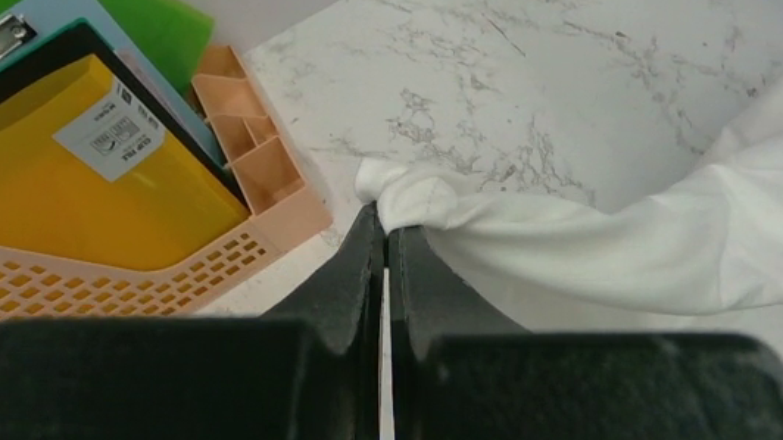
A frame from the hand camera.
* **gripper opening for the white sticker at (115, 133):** 6.3 cm
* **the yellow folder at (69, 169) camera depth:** 44.5 cm
